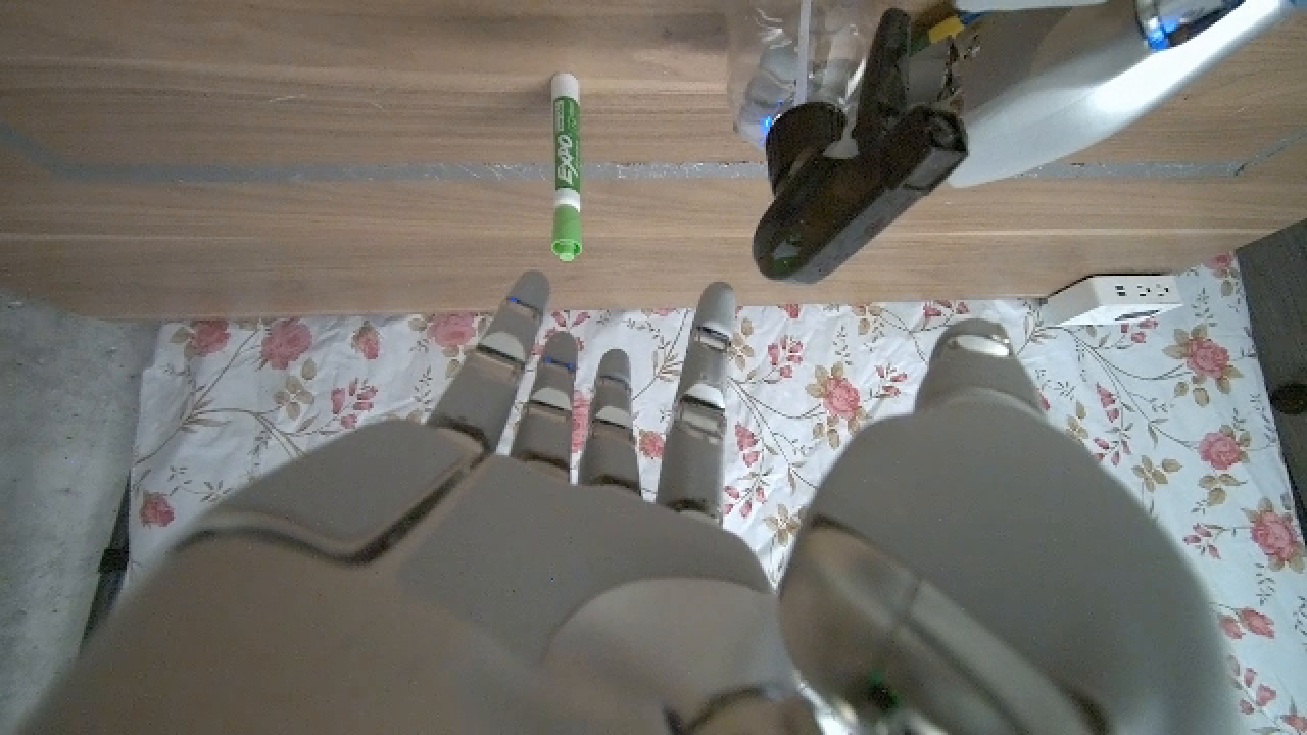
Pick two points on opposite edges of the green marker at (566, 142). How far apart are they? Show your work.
Actual span ~ 12.1 cm
Opposite edges: (566, 74), (566, 260)
Apparent span = 260 - 74 = 186 px
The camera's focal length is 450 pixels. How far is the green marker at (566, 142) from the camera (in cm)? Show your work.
Depth = focal length * actual span / apparent span = 450 * 12.1 / 186 = 29.3 cm
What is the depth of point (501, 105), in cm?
31.5
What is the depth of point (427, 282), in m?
0.523
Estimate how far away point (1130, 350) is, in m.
0.710
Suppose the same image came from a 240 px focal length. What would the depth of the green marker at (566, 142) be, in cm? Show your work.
Depth = focal length * actual span / apparent span = 240 * 12.1 / 186 = 15.6 cm
